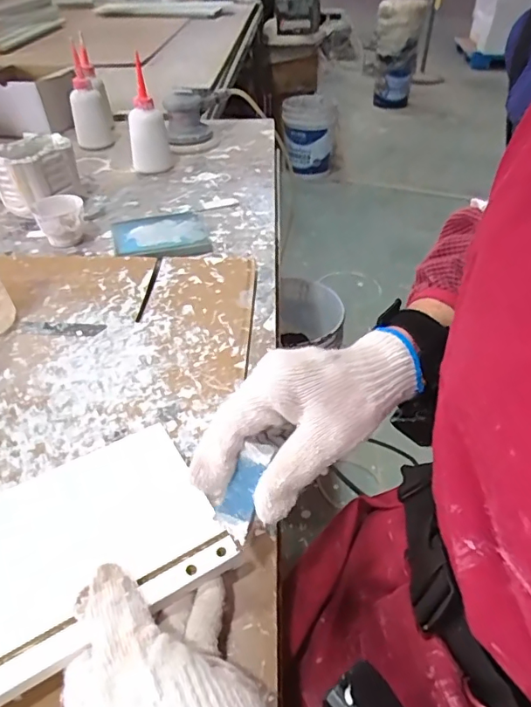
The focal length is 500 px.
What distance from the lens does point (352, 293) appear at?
6.394 feet

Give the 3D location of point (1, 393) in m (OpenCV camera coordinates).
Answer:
(-0.235, 0.035, 0.441)

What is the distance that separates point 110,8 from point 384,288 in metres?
1.72

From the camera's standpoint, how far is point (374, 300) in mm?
1979

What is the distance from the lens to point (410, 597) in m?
0.28

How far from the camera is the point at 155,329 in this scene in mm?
503

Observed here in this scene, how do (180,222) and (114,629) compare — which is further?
(180,222)

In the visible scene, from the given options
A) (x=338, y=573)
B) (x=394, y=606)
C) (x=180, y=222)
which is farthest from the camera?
(x=180, y=222)

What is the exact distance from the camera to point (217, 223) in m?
0.69

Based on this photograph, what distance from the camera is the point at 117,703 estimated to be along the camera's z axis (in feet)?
0.69

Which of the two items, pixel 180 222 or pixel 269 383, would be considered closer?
pixel 269 383

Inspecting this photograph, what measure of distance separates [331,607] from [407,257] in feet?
6.39

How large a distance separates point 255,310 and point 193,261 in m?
0.11

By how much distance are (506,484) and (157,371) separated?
0.36 m

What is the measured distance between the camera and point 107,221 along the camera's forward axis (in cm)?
70.3

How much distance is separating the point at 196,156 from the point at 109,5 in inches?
73.12

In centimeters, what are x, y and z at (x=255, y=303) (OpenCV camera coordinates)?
(-1.1, -5.5, 54.4)

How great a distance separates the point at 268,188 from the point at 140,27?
5.248 ft

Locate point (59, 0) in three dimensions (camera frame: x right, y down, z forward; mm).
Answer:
(-833, -1431, 2008)

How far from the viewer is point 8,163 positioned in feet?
2.08

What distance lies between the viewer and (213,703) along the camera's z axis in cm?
20.7

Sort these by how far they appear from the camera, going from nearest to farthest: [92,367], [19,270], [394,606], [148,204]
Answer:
[394,606]
[92,367]
[19,270]
[148,204]

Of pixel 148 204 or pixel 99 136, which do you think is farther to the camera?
pixel 99 136
